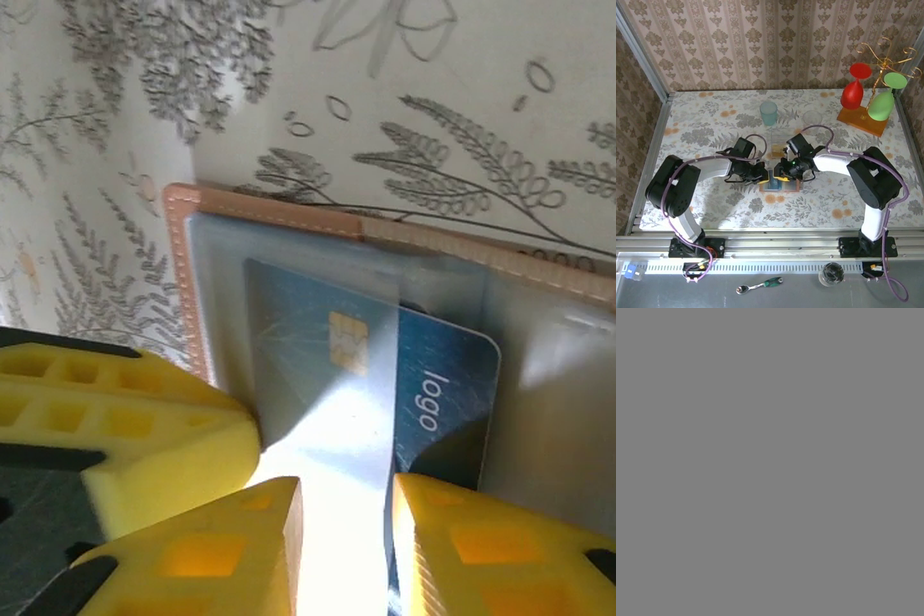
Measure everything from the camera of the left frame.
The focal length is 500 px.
The TCP must translate sideways to align with the card at (x=441, y=386), by 15 mm to the right.
